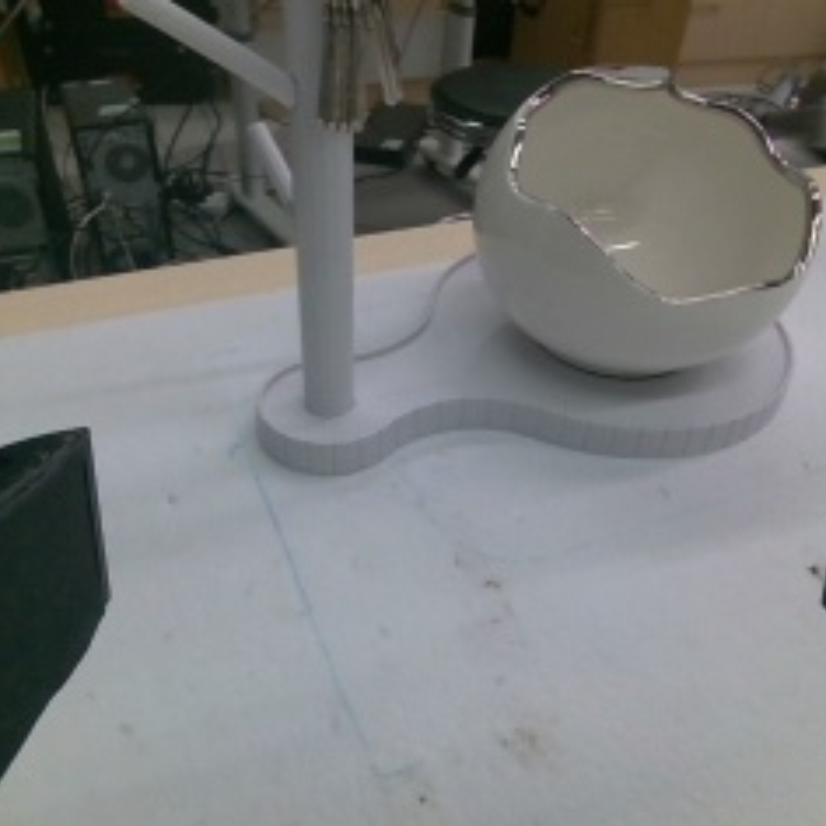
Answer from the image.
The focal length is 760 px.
1. I'd like to know the width of the bowl @ (649, 215).
Around 12.6 cm, I'd say.
2. Please report the distance between the lens and the bowl @ (649, 215).
35.7 cm, roughly.
